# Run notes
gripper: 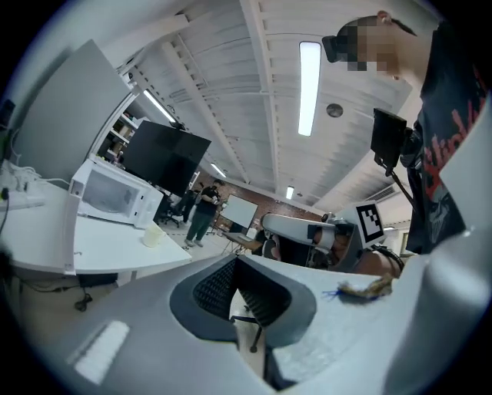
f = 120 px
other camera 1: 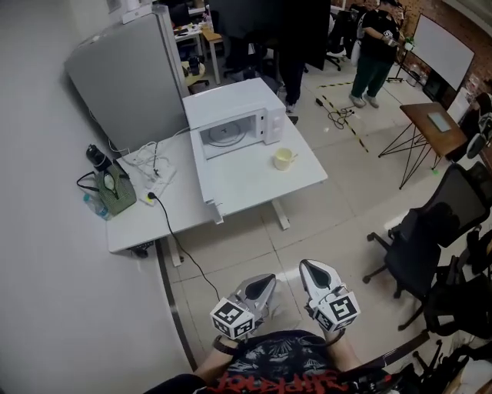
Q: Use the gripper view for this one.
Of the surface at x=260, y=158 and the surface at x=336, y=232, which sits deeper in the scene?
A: surface at x=260, y=158
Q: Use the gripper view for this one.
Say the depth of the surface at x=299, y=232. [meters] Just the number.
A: 0.15
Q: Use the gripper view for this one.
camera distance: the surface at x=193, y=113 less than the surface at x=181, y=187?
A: No
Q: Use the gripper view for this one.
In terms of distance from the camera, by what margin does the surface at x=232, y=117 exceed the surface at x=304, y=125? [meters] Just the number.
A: 0.98
